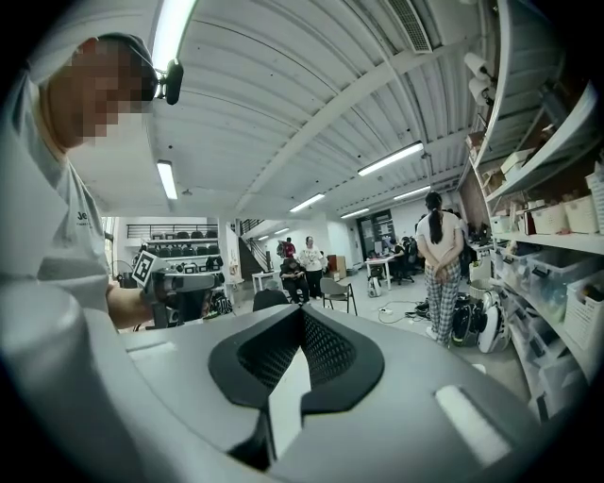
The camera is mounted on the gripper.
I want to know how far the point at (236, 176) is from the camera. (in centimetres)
268.6 centimetres.
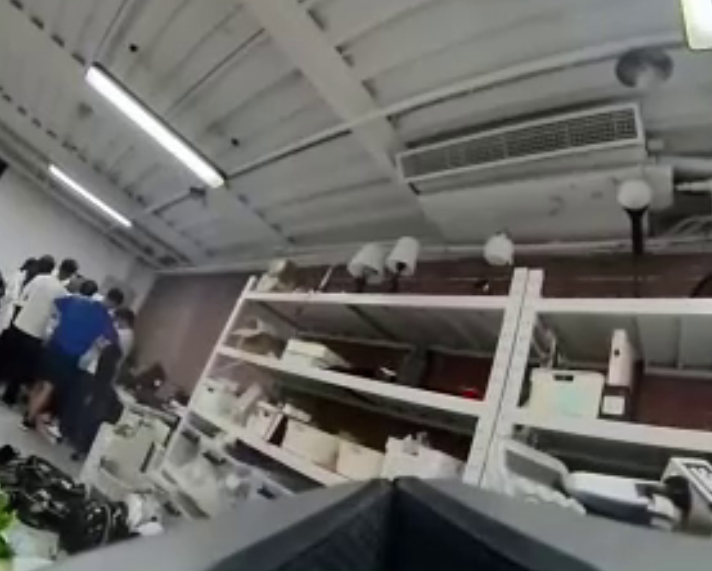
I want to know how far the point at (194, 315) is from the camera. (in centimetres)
475.7 centimetres.
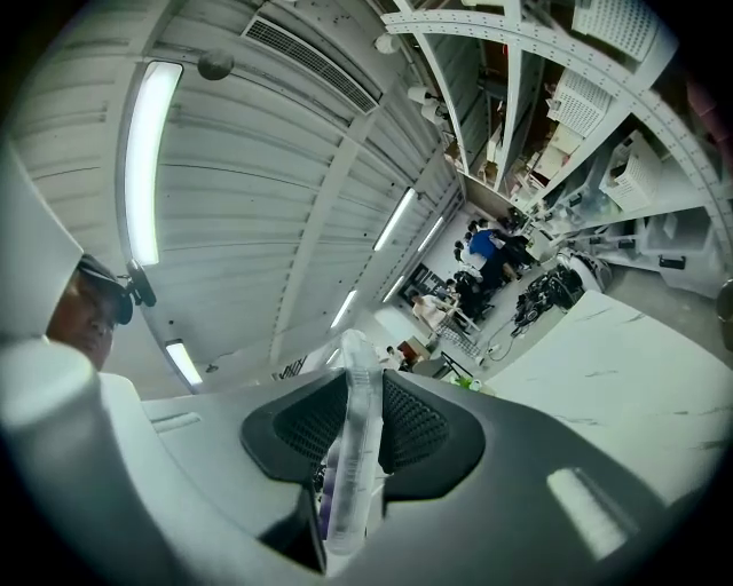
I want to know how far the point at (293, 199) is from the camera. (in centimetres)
172.5 centimetres.
